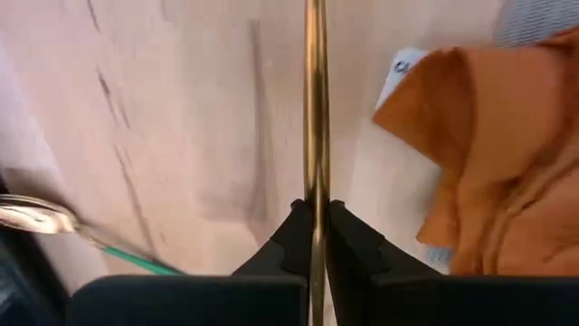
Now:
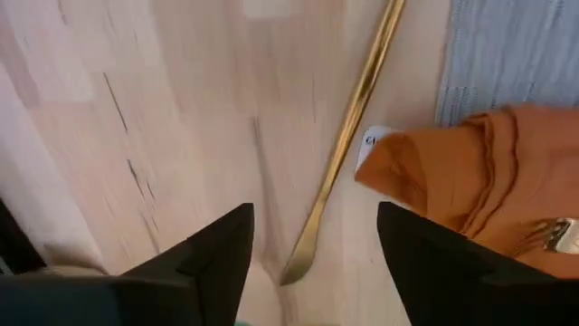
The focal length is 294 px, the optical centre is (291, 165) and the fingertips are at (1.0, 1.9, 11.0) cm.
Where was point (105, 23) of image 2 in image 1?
out of view
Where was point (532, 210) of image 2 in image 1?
out of view
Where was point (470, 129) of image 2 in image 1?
[551, 51]
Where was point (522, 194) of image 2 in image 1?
out of view
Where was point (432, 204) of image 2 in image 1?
[476, 162]
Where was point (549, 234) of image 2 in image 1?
out of view
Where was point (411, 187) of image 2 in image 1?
[443, 139]
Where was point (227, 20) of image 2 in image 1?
out of view
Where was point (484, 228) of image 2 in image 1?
[539, 201]
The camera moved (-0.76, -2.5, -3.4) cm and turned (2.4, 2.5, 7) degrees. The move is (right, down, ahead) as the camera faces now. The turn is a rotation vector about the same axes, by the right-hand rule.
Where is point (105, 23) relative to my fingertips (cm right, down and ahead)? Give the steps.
Match in image 1: out of view, so can't triangulate
Estimated depth ≈ 13.4 cm
Right of the camera ≈ -8.6 cm
Down from the camera ≈ -6.6 cm
From the fingertips = (right, down, depth) - fingertips = (-8.6, -6.6, 13.4) - (1.0, 1.9, 11.0) = (-9.6, -8.5, 2.4) cm
Between the fingers? no
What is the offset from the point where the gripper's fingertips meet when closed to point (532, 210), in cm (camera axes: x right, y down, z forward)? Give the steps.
Match in image 1: out of view, so can't triangulate
Estimated depth ≈ 12.8 cm
Right of the camera = (x - centre x) * depth / focal length = (532 - 291) * 12.8 / 294 = 10.5 cm
Down from the camera = (y - centre y) * depth / focal length = (210 - 165) * 12.8 / 294 = 2.0 cm
From the fingertips = (right, down, depth) - fingertips = (10.5, 2.0, 12.8) - (1.0, 1.9, 11.0) = (9.5, 0.1, 1.8) cm
Between the fingers? no
